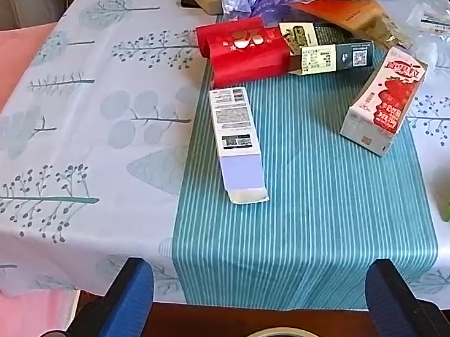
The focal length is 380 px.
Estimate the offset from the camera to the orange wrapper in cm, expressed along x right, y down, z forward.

(11.7, -20.5, 44.5)

